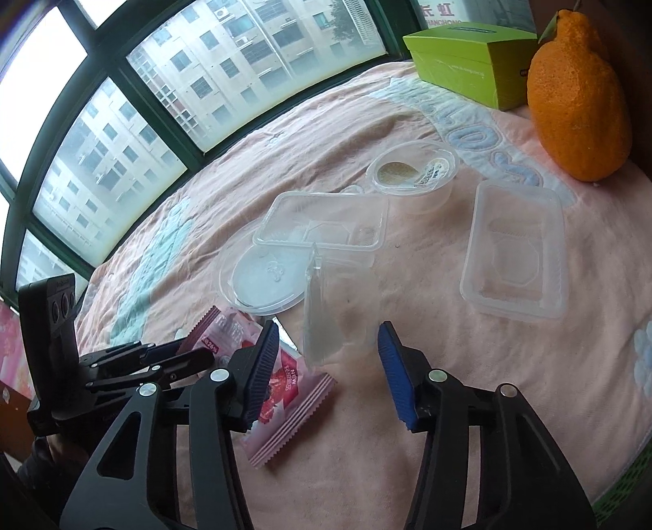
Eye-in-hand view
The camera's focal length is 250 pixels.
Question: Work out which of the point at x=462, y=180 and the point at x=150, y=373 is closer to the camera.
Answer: point at x=150, y=373

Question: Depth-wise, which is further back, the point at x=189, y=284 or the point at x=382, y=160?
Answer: point at x=189, y=284

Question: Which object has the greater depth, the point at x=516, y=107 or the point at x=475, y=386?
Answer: point at x=516, y=107

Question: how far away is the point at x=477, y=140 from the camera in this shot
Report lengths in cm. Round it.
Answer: 20

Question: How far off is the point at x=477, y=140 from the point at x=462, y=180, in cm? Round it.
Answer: 7

